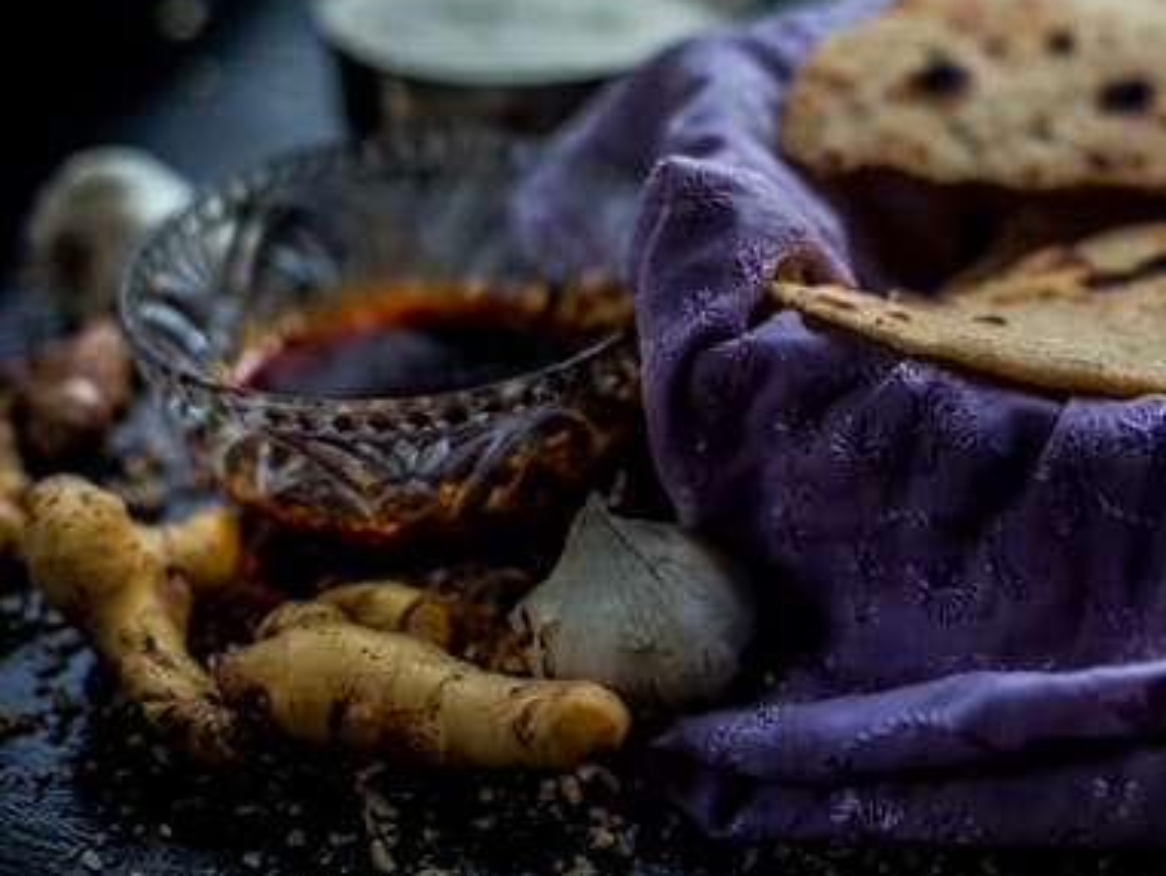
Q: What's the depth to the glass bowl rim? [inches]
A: about 26.5 inches
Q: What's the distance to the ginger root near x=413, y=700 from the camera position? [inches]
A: about 21.6 inches
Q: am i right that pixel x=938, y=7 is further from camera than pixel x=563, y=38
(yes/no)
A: no
